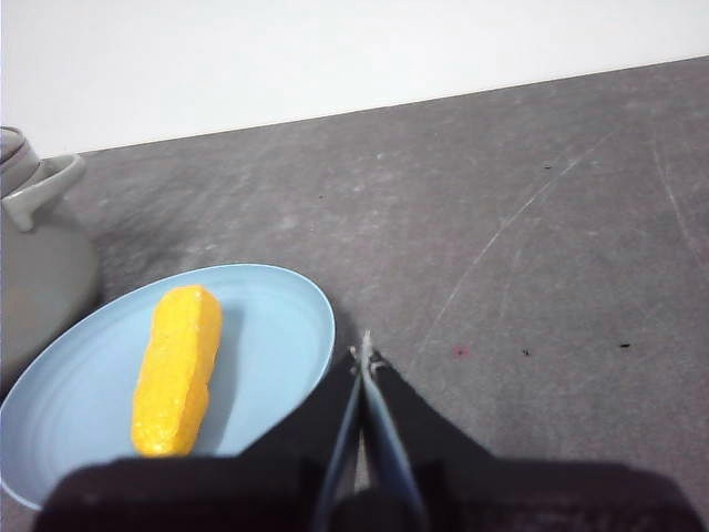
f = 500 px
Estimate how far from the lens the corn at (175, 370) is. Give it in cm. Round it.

27 centimetres

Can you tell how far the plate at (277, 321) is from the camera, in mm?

345 millimetres

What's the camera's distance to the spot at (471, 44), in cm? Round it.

68 centimetres

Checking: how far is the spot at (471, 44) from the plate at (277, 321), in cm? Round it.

52 centimetres

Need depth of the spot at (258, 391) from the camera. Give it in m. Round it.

0.29 metres

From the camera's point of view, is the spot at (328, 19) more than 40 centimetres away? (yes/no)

yes

